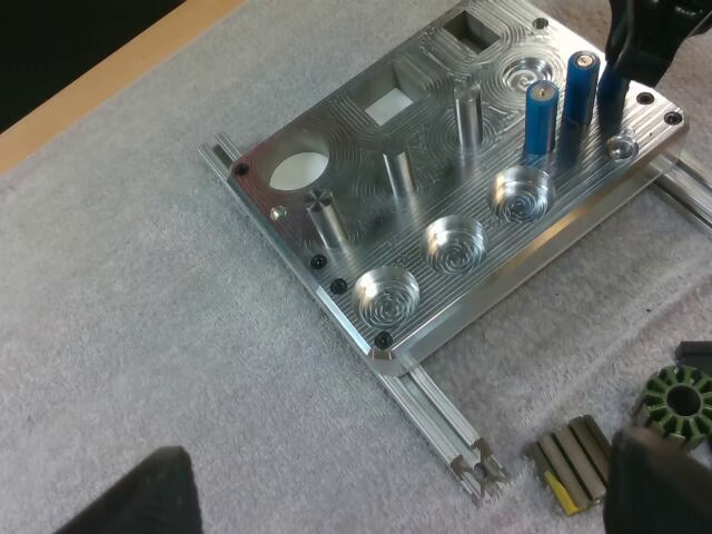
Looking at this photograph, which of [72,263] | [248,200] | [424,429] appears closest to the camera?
[424,429]

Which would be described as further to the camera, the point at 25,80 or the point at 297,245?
the point at 25,80

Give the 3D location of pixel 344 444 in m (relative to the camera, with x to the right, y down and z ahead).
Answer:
(-0.016, 0.102, 0.420)

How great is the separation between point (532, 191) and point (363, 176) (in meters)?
0.107

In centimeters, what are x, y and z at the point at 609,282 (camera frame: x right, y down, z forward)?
(15.2, 0.1, 43.2)

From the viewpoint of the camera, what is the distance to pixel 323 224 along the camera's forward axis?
397 millimetres

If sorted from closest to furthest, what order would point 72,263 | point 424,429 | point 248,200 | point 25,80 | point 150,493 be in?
point 150,493
point 424,429
point 248,200
point 72,263
point 25,80

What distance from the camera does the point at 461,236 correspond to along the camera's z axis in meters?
0.408

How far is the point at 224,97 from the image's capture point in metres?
0.573

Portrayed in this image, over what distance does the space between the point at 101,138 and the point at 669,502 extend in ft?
1.911

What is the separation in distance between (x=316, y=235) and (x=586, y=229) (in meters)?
0.169

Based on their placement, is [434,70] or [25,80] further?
[25,80]

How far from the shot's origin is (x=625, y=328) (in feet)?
1.340

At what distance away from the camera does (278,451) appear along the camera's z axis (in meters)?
0.426

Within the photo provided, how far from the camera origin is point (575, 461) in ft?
1.175

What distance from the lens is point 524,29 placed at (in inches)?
18.41

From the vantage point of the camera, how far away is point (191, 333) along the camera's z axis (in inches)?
18.77

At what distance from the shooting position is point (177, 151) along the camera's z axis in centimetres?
55.6

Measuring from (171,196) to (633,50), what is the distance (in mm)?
357

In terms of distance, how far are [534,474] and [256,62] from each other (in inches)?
15.86

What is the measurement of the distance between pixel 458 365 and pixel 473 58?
0.210 m

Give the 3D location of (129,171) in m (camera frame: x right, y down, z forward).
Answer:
(-0.196, -0.089, 0.556)

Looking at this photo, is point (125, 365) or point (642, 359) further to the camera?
point (125, 365)
